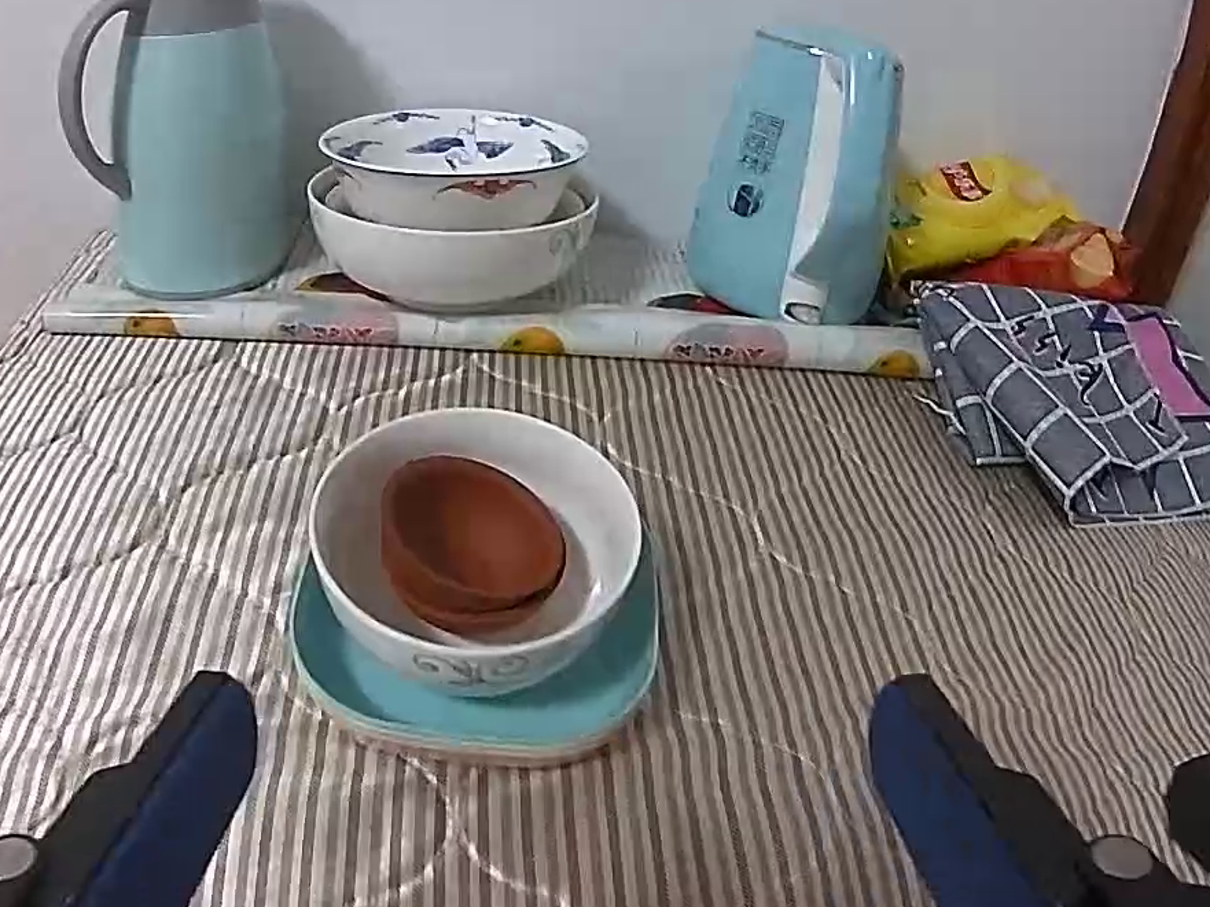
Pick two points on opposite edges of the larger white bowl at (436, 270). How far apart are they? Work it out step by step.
Physical span ≈ 16.5 cm
Edge pixels: (316, 236), (581, 251)
Span in the image = √((581 − 316)² + (251 − 236)²) = 265 px
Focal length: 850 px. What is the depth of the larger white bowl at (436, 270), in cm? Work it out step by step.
Distance = focal length × physical span / span in the image = 850 × 16.5 / 265 = 52.9 cm
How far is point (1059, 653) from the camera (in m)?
0.374
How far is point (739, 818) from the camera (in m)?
0.298
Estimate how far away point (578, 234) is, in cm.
51.5
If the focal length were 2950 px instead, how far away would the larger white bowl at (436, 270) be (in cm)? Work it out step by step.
Distance = focal length × physical span / span in the image = 2950 × 16.5 / 265 = 183.7 cm
